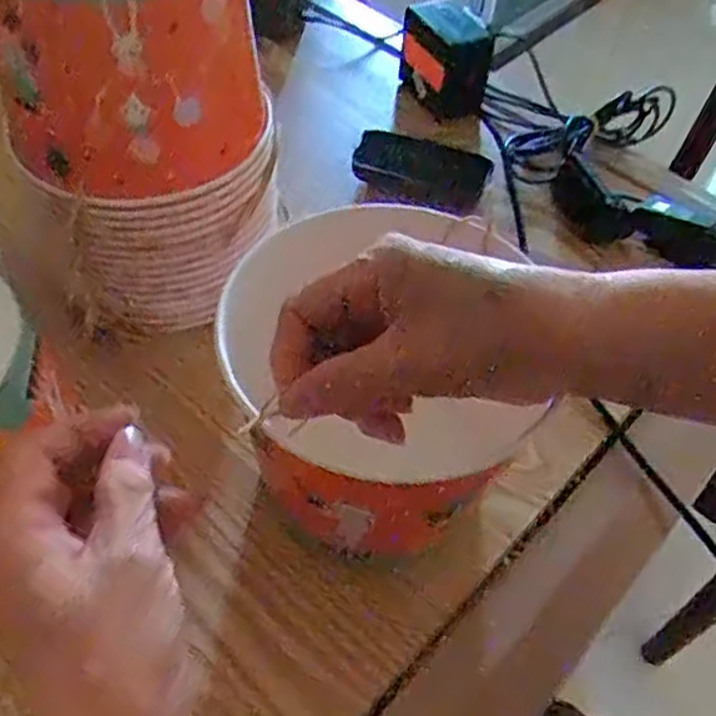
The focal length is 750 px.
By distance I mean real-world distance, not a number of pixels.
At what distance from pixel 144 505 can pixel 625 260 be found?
45.9 centimetres

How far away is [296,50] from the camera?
2.420 ft

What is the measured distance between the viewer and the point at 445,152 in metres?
0.578

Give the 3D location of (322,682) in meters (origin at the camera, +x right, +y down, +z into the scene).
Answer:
(-0.018, 0.164, 0.373)

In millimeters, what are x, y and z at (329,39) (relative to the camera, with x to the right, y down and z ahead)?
(-27, -303, 722)

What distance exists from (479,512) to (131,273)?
0.833 ft

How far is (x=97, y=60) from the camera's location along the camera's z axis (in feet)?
1.193

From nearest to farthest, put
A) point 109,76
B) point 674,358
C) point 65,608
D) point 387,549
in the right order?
point 65,608, point 674,358, point 109,76, point 387,549

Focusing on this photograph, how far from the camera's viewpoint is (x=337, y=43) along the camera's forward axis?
2.353ft

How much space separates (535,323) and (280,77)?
0.560 meters

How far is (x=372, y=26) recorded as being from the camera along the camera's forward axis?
2.668 feet

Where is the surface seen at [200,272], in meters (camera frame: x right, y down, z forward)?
(-0.099, -0.053, 0.468)

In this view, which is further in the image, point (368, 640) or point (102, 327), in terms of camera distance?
point (102, 327)

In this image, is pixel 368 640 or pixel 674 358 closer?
pixel 674 358

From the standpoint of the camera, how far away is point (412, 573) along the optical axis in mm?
409

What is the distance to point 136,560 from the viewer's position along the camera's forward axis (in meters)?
0.242

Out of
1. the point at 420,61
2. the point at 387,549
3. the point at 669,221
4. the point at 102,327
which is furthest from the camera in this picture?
the point at 420,61

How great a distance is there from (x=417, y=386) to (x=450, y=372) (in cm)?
1.5

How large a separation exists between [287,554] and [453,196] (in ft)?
1.045

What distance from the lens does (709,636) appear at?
2.350 feet

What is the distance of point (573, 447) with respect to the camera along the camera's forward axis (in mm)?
470

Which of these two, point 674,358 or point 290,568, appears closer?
point 674,358

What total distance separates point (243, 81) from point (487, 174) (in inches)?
9.01
